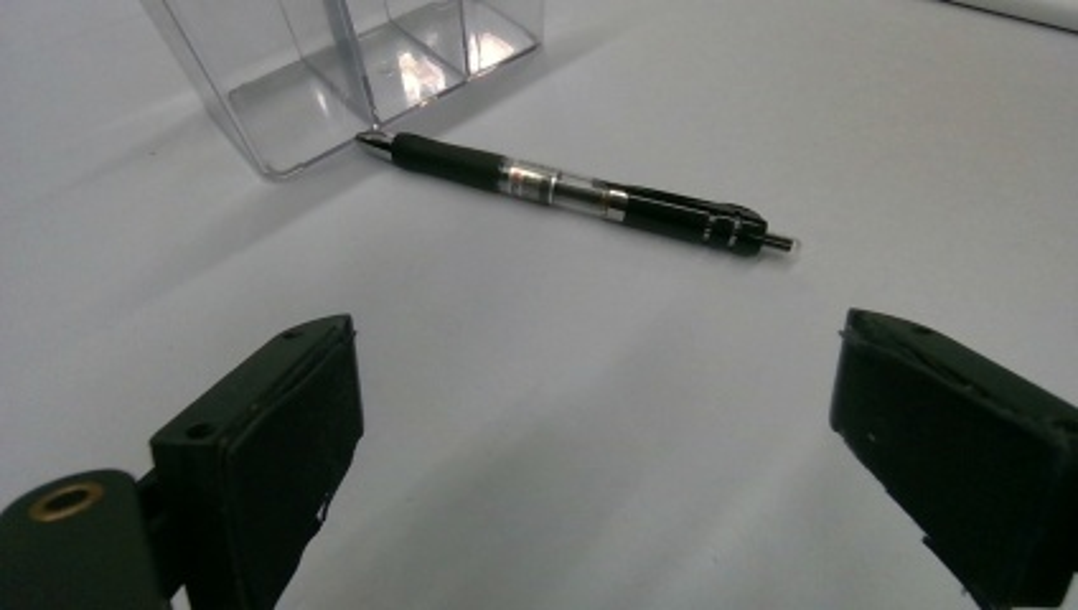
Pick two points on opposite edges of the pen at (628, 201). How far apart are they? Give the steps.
Actual size ≈ 15.0 cm
Endpoints: (357, 134), (794, 243)
Size in the image = √((794 - 357)² + (243 - 134)²) = 450 px
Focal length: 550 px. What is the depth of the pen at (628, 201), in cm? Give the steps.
Distance = focal length · actual size / size in the image = 550 · 15.0 / 450 = 18.3 cm
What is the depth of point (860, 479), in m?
0.136
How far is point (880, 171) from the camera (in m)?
0.195
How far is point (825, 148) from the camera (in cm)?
20.1
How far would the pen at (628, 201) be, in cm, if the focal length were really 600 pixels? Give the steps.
Distance = focal length · actual size / size in the image = 600 · 15.0 / 450 = 20.0 cm
